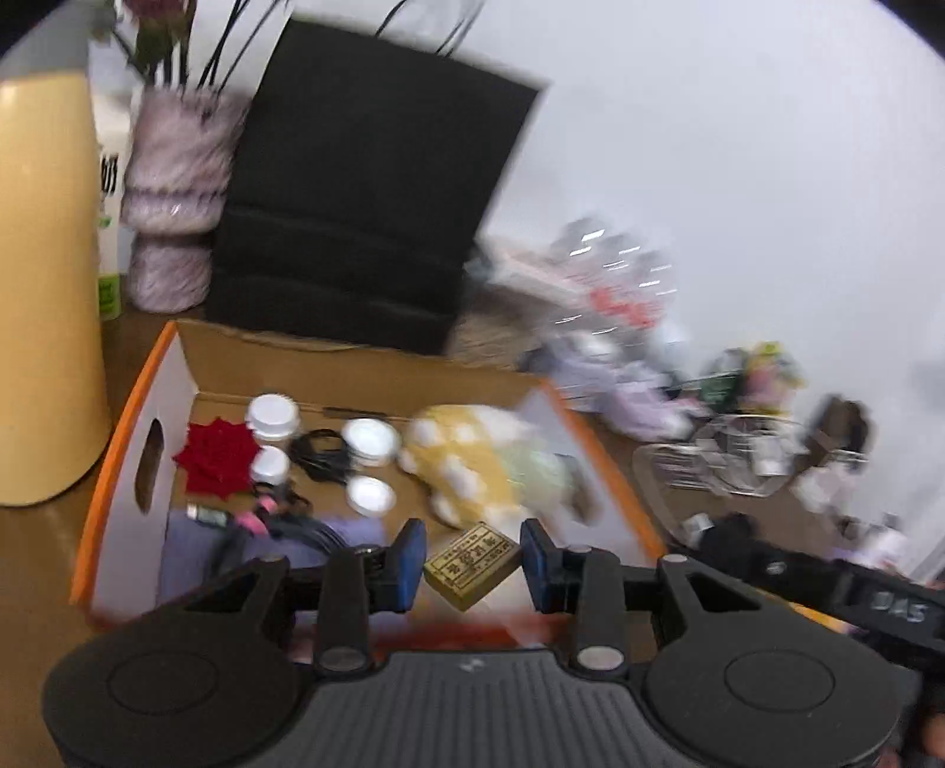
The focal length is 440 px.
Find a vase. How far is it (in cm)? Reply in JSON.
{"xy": [172, 195], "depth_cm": 28.4}
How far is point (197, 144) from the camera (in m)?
0.27
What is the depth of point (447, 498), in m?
0.29
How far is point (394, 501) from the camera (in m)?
0.30
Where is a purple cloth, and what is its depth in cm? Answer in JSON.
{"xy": [189, 544], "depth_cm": 20.9}
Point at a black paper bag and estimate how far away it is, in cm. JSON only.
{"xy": [367, 207], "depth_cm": 35.4}
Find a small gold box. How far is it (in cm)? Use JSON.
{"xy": [473, 565], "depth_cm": 13.9}
